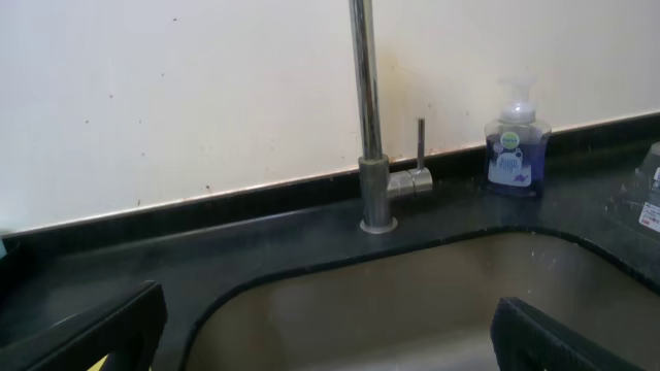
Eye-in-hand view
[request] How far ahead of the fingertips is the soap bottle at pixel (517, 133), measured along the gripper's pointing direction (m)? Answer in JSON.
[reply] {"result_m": 0.369}
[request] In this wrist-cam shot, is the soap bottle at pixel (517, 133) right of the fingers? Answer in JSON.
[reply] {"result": true}
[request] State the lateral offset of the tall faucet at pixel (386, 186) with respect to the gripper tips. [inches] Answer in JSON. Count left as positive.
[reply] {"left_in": -2.6}
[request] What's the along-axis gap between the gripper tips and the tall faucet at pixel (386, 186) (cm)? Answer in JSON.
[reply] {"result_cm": 30.2}
